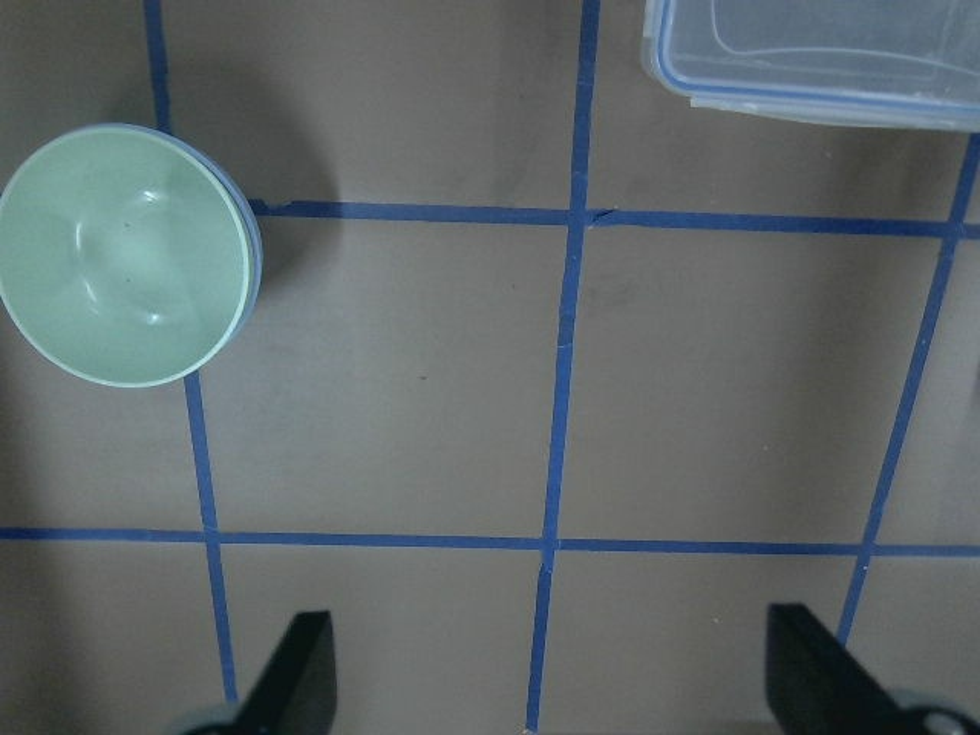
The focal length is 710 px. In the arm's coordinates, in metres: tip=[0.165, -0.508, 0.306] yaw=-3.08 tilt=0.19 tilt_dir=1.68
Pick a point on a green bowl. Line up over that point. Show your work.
Green bowl: at (130, 245)
Where the gripper would land: (505, 312)
Gap right in the image ≈ -0.223 m
Gap up in the image ≈ 0.052 m
Image right, in the arm's axes = (cos(yaw), sin(yaw)) = (cos(-3.08), sin(-3.08)) = (-0.998, -0.062)
Image up, in the arm's axes = (-sin(yaw), cos(yaw)) = (0.062, -0.998)
Move = gap right × image right + gap up × image up = -0.223 × (-0.998, -0.062) + 0.052 × (0.062, -0.998) = (0.226, -0.038) m
Goal = tip + move = (0.165, -0.508) + (0.226, -0.038) = (0.391, -0.546) m
Distance to move = √(0.226² + (-0.038)²) = 0.229 m
Lined up before moving (within 0.02 m)? 0.229 ≥ 0.02, so no
